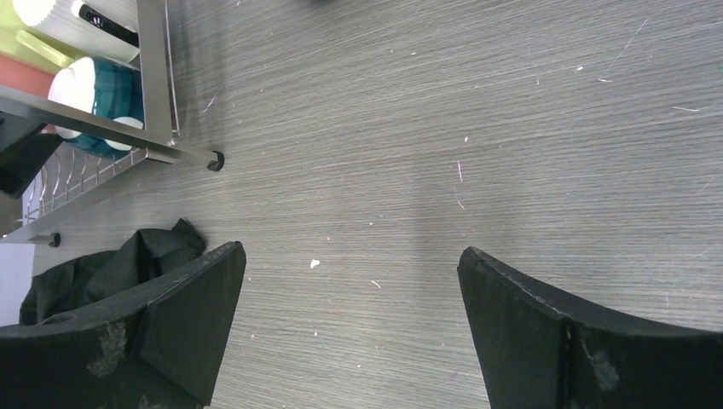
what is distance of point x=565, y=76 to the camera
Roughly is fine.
25 cm.
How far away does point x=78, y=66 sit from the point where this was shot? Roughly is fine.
37 cm.
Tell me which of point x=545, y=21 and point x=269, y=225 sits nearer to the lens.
Point x=545, y=21.
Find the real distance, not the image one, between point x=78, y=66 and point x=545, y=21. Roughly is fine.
43 cm.
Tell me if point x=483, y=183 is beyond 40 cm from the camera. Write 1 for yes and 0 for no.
0
